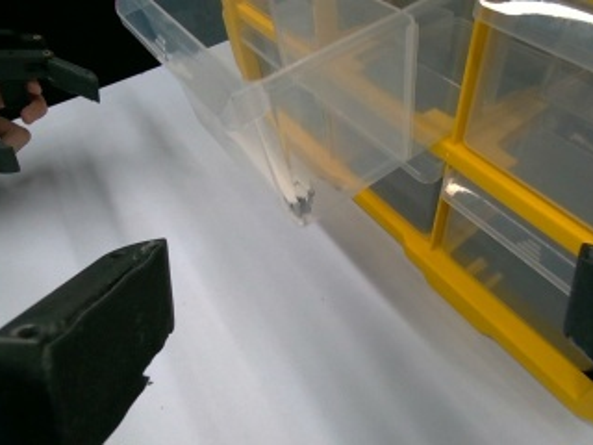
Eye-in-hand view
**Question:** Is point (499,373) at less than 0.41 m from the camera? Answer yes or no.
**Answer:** yes

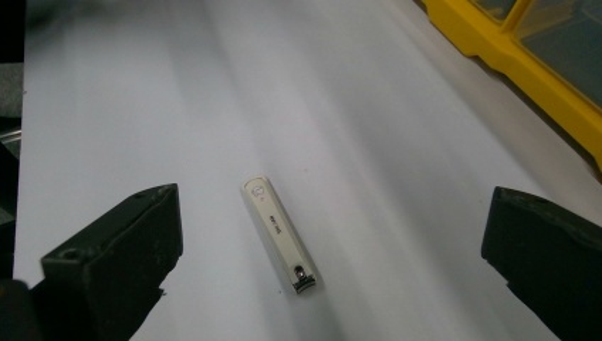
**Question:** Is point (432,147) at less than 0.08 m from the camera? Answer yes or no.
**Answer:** no

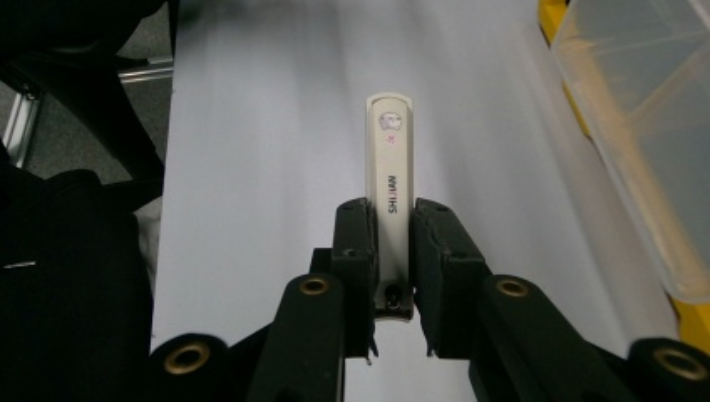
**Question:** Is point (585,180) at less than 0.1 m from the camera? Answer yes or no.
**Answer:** no

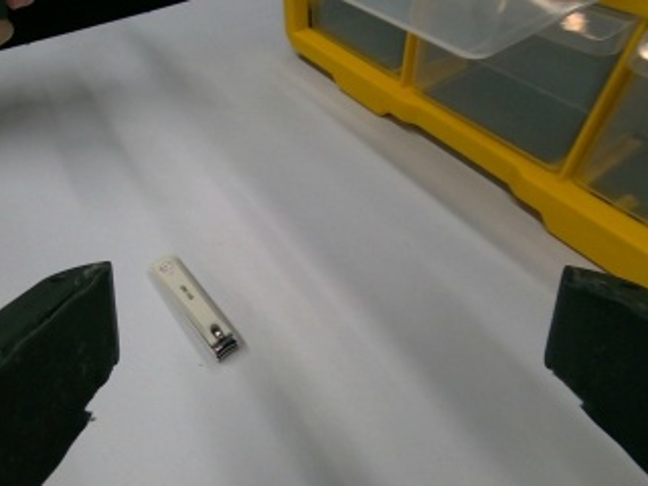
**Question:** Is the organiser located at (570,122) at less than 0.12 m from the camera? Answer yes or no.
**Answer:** no

